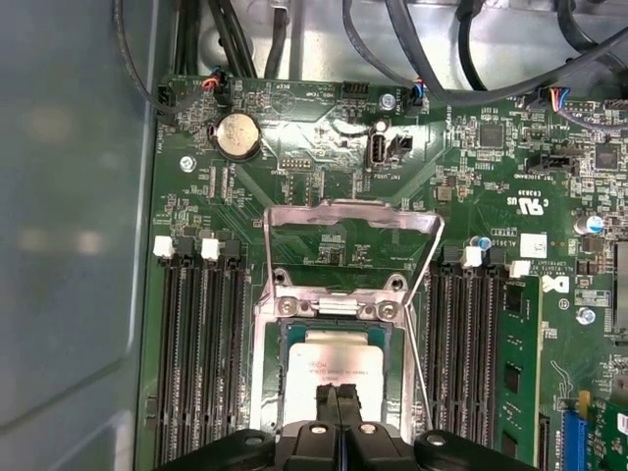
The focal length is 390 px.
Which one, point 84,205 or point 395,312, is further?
point 395,312

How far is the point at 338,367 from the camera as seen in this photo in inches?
6.87

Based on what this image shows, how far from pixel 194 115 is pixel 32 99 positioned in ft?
0.283

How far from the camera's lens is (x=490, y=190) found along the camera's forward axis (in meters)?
0.189

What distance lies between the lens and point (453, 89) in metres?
0.204

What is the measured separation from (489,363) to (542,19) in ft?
0.602

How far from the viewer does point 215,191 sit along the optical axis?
0.610 feet

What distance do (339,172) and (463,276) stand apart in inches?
2.99

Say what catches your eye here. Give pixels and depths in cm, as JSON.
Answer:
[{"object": "open socket", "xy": [268, 365], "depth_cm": 18.1}, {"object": "cpu", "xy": [331, 365], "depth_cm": 17.5}]

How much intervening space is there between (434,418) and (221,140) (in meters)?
0.164

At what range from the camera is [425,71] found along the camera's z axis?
156 millimetres

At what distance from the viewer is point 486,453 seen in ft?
0.308

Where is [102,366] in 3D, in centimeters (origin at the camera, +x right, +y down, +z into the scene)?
(-8.2, 5.0, 15.2)

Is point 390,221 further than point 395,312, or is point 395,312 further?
point 395,312

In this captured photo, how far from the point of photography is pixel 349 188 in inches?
7.37

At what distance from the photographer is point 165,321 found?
7.07 inches

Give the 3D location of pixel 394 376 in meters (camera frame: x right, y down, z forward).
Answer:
(0.039, 0.064, 0.182)

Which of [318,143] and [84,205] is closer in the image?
[84,205]
